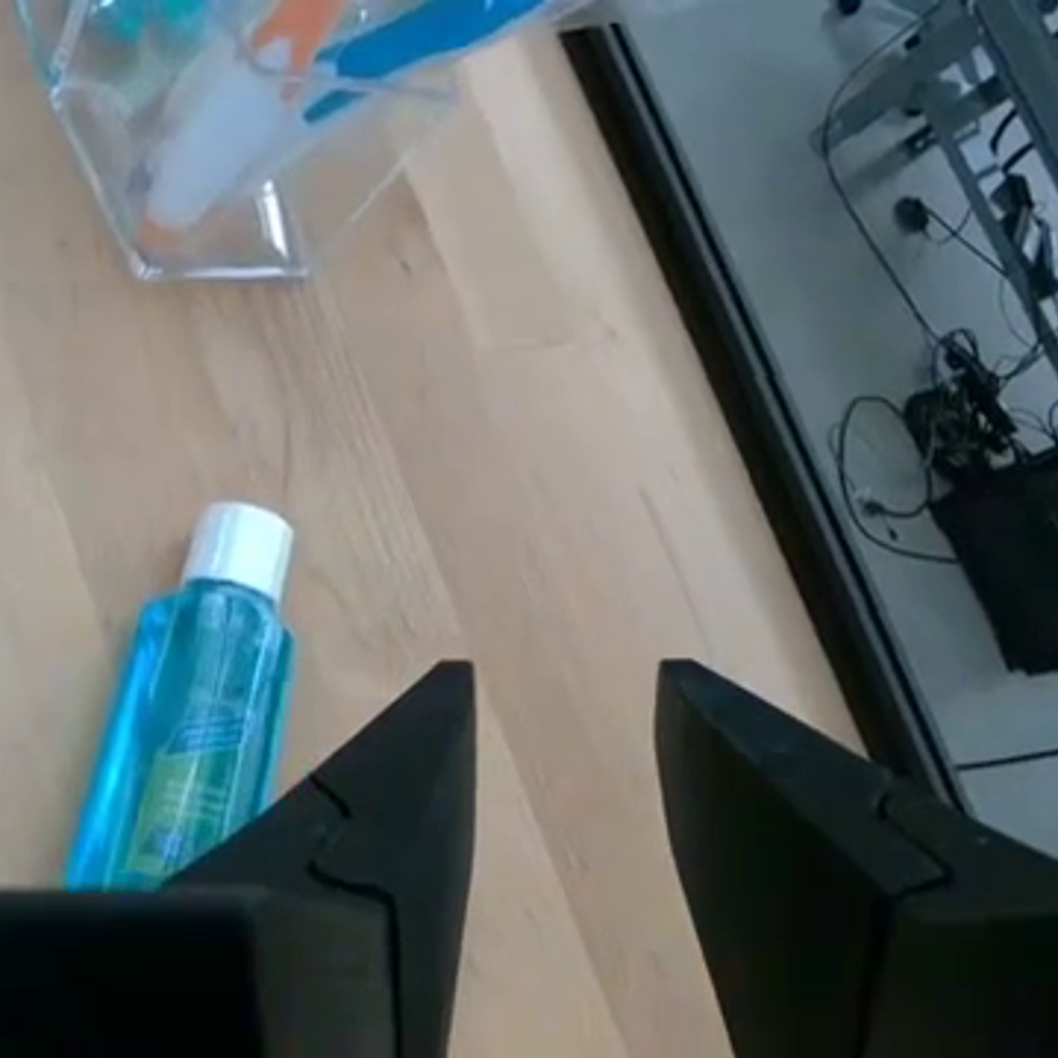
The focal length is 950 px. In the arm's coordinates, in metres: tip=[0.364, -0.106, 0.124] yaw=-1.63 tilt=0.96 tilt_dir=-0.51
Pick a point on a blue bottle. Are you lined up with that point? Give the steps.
Blue bottle: at (192, 736)
Going straight down, the gripper lands at: (205, 843)
Error right in the image ≈ -0.012 m
Error up in the image ≈ 0.017 m
Image right, in the arm's axes = (cos(yaw), sin(yaw)) = (cos(-1.63), sin(-1.63)) = (-0.059, -0.998)
Image up, in the arm's axes = (-sin(yaw), cos(yaw)) = (0.998, -0.059)
Move = error right × image right + error up × image up = -0.012 × (-0.059, -0.998) + 0.017 × (0.998, -0.059) = (0.018, 0.011) m
New position = tip + move = (0.364, -0.106) + (0.018, 0.011) = (0.382, -0.095) m
Length of the move = √(0.018² + 0.011²) = 0.021 m
Lined up (within 0.02 m)? 0.021 ≥ 0.02, so no
